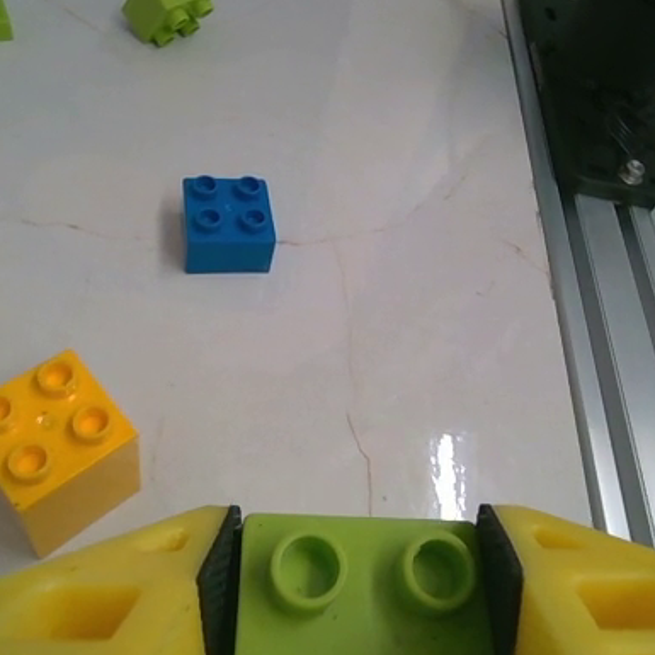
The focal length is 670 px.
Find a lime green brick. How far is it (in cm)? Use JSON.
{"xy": [359, 599], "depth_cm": 8.0}
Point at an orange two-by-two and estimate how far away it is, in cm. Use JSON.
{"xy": [50, 446], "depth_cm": 16.0}
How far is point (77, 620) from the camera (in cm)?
7.1
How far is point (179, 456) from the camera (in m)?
0.205
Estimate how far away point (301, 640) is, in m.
0.076
